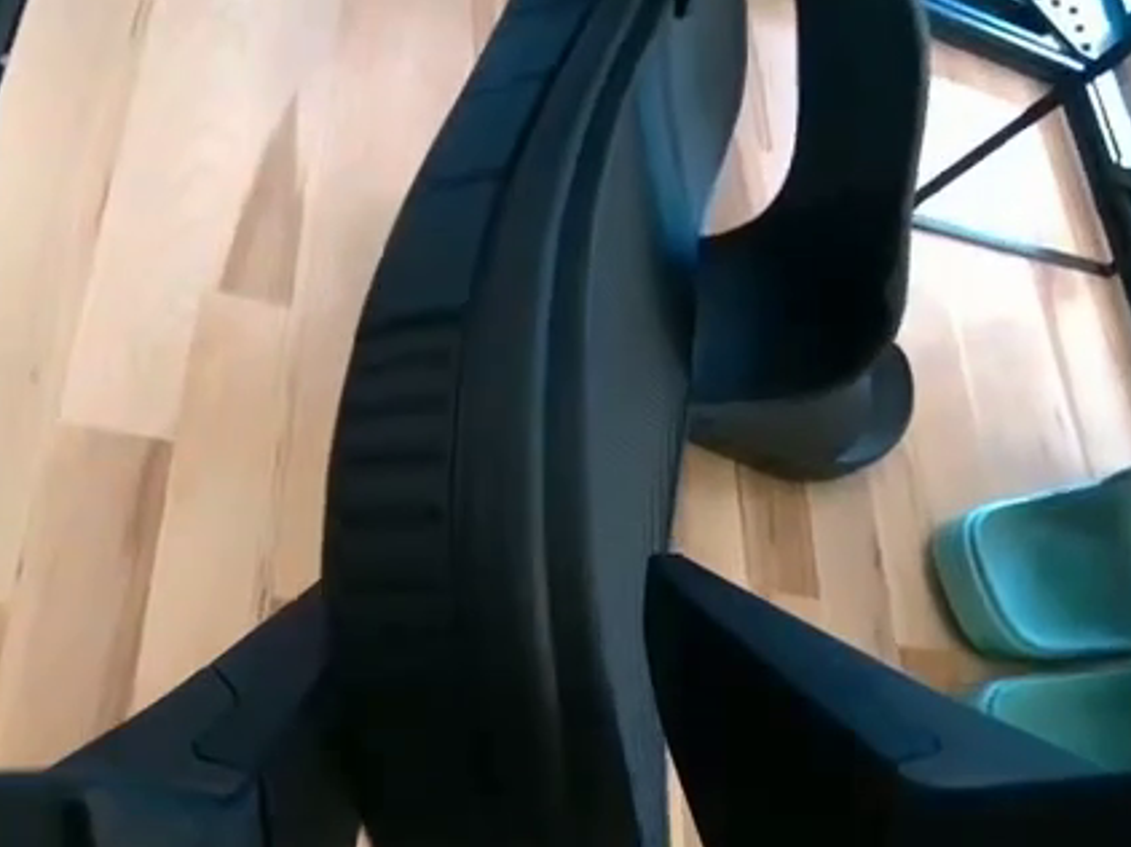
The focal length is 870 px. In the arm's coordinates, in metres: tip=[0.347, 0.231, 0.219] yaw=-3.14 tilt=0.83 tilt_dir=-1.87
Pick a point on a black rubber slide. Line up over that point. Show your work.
Black rubber slide: at (507, 448)
Where the gripper would land: (274, 743)
Offset right in the picture ≈ -0.018 m (as if seen from straight overhead; perspective puts the point's pixel right of the landing spot)
Offset up in the picture ≈ 0.002 m
Picture right, in the arm's axes = (cos(yaw), sin(yaw)) = (cos(-3.14), sin(-3.14)) = (-1.000, -0.002)
Picture up, in the arm's axes = (-sin(yaw), cos(yaw)) = (0.002, -1.000)
Move = offset right * picture right + offset up * picture up = -0.018 * (-1.000, -0.002) + 0.002 * (0.002, -1.000) = (0.018, -0.002) m
New position = tip + move = (0.347, 0.231) + (0.018, -0.002) = (0.365, 0.229) m
Length of the move = sqrt(0.018^2 + (-0.002)^2) = 0.018 m
Lined up before moving (within 0.02 m)? 0.018 < 0.02, so yes
